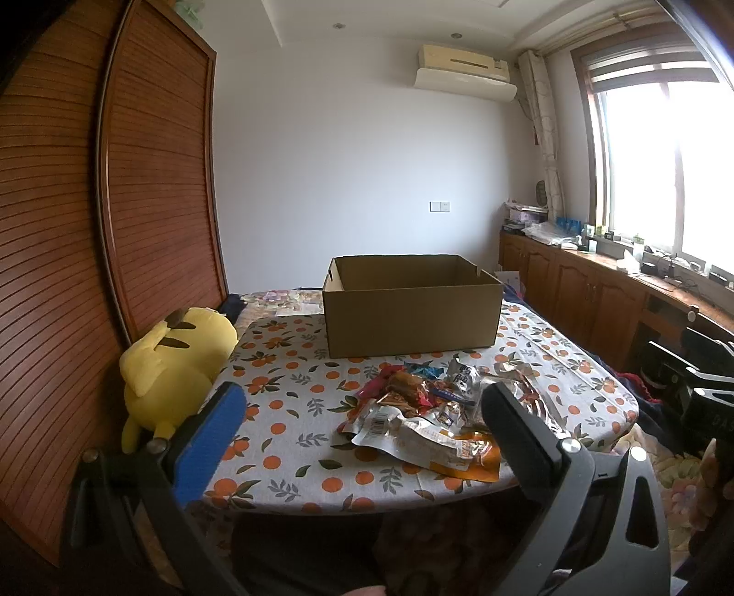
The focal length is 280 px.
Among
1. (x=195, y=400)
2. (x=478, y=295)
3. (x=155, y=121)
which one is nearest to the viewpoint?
(x=478, y=295)

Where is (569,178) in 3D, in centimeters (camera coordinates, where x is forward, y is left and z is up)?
(162.8, -163.2, 99.9)

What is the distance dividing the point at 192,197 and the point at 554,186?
2.416 metres

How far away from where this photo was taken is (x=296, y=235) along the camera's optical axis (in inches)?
85.67

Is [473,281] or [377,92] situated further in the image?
[377,92]

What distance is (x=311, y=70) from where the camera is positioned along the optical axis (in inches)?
64.86

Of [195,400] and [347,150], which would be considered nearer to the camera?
[195,400]

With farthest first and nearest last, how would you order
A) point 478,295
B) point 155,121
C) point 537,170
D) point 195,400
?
point 537,170 → point 155,121 → point 195,400 → point 478,295

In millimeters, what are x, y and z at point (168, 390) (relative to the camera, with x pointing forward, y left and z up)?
(488, 429, -189)

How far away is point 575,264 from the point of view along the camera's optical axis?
4.487ft

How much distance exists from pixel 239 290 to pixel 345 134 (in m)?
1.585

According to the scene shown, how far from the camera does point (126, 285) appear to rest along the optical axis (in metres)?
0.571

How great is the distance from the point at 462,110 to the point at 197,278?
7.563 feet

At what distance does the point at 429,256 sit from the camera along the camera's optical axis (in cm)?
64.6

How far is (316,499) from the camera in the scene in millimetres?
225

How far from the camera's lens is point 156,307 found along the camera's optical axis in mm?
718

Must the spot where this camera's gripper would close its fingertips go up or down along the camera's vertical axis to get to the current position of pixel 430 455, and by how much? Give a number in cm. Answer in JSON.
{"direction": "down", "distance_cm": 12.7}

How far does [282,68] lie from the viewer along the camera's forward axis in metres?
1.613

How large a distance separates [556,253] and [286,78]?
95.24 inches

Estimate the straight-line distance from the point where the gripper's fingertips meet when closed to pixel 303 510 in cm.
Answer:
19.6

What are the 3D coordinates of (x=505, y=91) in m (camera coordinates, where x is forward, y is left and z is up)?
(1.615, -1.167, 1.761)

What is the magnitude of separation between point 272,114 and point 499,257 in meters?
2.309

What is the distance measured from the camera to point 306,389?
398 millimetres

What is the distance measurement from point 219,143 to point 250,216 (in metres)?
0.710

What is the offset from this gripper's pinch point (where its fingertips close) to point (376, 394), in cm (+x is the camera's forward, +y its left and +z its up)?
(23.0, -1.7, -8.5)

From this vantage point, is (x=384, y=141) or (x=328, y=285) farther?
(x=384, y=141)

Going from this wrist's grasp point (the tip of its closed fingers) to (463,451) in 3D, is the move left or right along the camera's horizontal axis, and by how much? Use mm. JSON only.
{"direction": "right", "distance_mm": 104}
